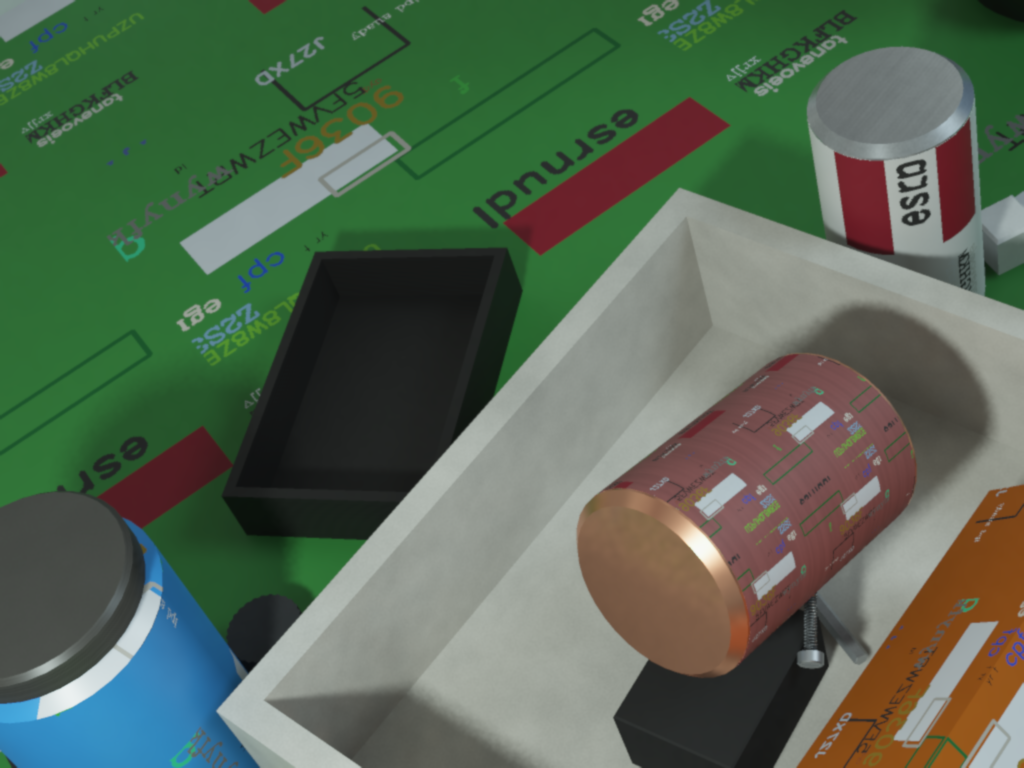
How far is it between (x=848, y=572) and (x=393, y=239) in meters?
0.32

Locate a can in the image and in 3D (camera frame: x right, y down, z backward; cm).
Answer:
(745,513), at (7.6, 4.2, -54.2)

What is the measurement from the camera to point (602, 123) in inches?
34.86

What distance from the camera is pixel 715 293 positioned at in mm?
749

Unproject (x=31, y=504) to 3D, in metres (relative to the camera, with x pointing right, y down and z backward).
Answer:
(-0.176, 0.044, -0.608)

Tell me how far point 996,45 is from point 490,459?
1.222 feet

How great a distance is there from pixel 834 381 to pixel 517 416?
141 millimetres

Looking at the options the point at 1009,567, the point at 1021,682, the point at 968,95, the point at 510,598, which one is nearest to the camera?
the point at 1021,682

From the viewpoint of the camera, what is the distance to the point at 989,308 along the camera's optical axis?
0.64 meters

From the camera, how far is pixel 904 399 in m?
0.71

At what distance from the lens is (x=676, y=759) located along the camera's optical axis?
0.61 metres

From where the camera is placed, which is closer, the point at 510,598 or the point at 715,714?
the point at 715,714

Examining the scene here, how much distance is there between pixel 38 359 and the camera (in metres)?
0.88

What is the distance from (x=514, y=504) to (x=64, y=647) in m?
0.21

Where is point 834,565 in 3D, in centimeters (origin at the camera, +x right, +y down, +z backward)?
(11.1, 6.3, -57.2)

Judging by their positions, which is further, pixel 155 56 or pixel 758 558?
pixel 155 56

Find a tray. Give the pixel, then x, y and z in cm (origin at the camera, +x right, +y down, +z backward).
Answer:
[371, 386], at (-6.8, 0.1, -80.0)

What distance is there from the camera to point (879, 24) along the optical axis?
0.88 m

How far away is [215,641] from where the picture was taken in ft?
2.09
